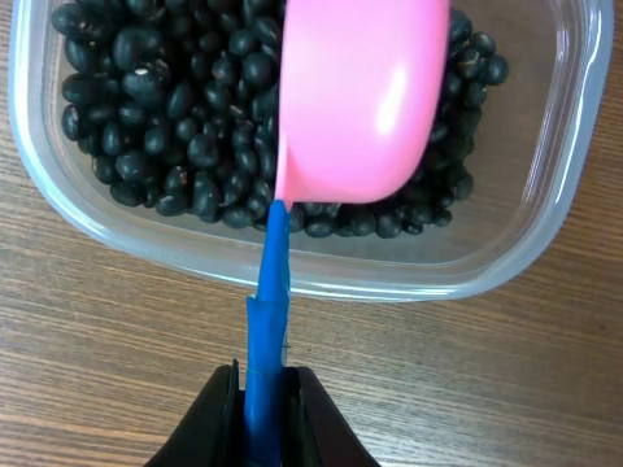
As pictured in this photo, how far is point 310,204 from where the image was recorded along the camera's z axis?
14.5 centimetres

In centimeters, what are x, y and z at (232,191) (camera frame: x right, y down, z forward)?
(-2.6, -1.4, 13.4)

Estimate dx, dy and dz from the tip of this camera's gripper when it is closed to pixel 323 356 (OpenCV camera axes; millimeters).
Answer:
(16, 24, 110)

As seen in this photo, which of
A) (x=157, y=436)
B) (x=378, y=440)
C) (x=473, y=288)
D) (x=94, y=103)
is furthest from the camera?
(x=378, y=440)

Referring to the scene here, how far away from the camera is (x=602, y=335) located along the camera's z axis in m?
0.237

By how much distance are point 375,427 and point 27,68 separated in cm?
21.0

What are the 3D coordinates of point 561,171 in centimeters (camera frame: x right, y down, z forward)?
(7.3, -1.8, 13.2)

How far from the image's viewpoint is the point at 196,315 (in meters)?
0.188

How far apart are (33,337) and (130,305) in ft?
0.148

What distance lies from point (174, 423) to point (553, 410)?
0.197 m

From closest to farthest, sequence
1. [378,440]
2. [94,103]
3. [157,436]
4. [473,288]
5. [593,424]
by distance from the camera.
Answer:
[94,103]
[473,288]
[157,436]
[378,440]
[593,424]

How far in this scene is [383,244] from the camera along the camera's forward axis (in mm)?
162

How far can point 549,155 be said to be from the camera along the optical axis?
0.442ft

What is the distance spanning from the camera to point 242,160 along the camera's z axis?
0.455 feet

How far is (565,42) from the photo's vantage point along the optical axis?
13.4 centimetres

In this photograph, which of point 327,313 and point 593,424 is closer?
point 327,313

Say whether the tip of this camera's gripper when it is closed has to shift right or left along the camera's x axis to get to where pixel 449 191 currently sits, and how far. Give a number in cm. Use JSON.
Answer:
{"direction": "right", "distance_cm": 6.1}

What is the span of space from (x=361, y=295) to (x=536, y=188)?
2.51 inches

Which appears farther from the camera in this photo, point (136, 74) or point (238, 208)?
point (238, 208)

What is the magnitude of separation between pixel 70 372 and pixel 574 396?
0.256 metres

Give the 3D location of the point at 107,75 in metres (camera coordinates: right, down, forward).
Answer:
(-0.058, -0.045, 0.113)

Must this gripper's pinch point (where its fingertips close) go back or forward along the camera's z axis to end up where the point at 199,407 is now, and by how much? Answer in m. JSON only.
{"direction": "back", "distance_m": 0.024}

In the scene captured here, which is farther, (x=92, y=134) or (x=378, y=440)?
(x=378, y=440)

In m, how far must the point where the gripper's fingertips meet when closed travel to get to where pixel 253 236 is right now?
0.056

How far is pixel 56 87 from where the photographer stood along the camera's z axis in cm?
10.5

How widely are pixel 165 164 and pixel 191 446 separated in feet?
0.300

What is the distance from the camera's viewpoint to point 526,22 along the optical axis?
201 mm
